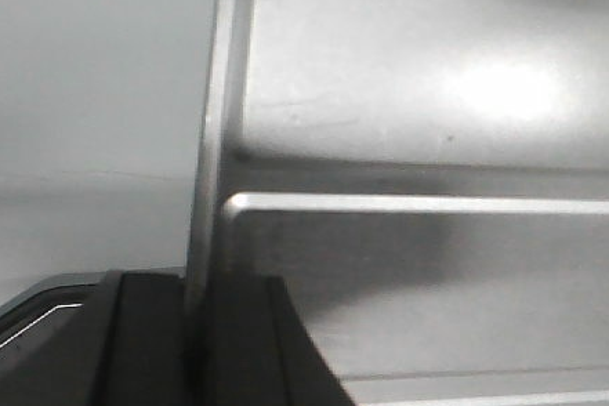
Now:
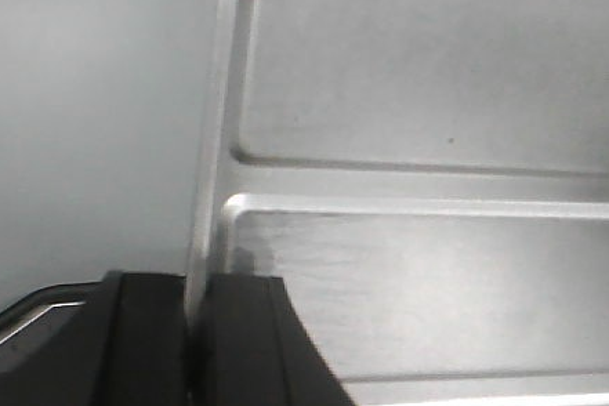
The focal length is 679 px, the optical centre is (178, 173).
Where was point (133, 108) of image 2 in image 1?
[134, 109]
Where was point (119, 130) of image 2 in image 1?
[120, 131]
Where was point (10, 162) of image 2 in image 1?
[10, 163]
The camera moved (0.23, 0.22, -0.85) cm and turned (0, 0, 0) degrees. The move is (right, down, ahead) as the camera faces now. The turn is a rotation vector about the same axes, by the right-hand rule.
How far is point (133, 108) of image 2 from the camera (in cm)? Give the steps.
Match in image 1: (134, 109)
Lens distortion: small
With the camera's turn undone = (134, 109) rotated by (0, 0, 0) degrees = (134, 109)
Disparity in x = 134 - 133 = 1 px, too small to triangulate
Estimated depth: about 100.6 cm
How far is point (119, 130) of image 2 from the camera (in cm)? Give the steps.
Match in image 1: (120, 131)
Lens distortion: small
With the camera's turn undone = (120, 131) rotated by (0, 0, 0) degrees = (120, 131)
Disparity in x = 120 - 119 = 1 px, too small to triangulate
Estimated depth: about 99.7 cm
